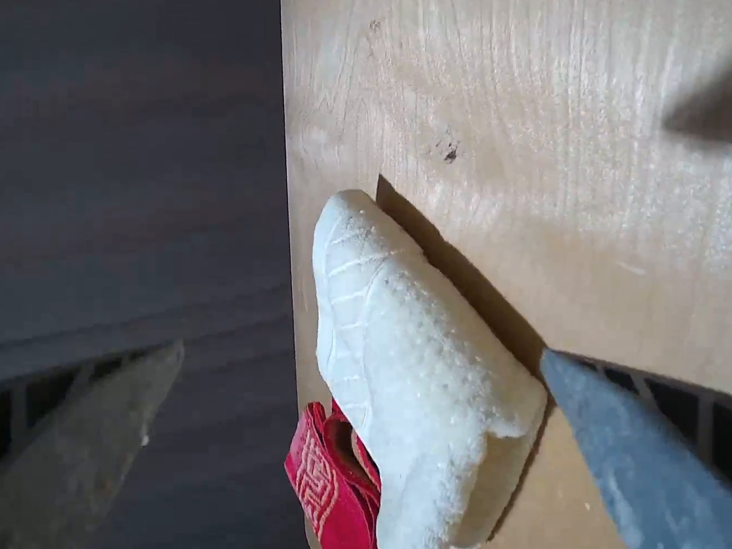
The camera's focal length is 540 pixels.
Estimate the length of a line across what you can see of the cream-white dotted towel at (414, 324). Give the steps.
Real size: about 20.7 cm
Endpoints: (375, 203), (485, 540)
Size in pixels = sqrt((485 - 375)^2 + (540 - 203)^2) = 354 px
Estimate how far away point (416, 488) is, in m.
0.254
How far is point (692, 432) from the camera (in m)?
0.072
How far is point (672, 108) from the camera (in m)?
0.166
